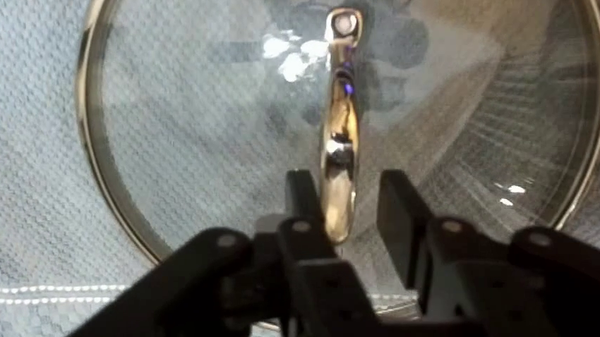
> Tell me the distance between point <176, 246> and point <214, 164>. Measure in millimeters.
56 mm
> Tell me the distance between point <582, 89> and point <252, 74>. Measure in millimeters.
153 mm
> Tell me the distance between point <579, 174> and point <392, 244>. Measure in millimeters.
147 mm
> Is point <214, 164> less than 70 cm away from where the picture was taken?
yes
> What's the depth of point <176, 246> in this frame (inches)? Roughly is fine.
11 in
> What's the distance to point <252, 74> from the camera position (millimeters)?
252 mm
